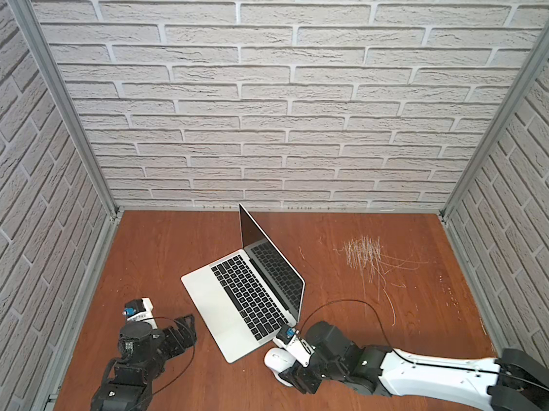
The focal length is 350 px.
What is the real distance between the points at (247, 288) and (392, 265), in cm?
46.0
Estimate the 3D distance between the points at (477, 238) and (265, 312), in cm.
71.3
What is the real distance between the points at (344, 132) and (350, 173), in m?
0.16
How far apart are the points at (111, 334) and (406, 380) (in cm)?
74.1
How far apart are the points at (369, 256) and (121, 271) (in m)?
0.77
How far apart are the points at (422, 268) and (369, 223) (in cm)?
22.5
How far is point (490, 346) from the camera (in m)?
0.93
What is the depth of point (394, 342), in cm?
94.0
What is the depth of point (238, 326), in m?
0.95
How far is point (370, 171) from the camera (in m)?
1.15
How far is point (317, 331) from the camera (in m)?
0.69
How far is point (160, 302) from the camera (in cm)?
101.0
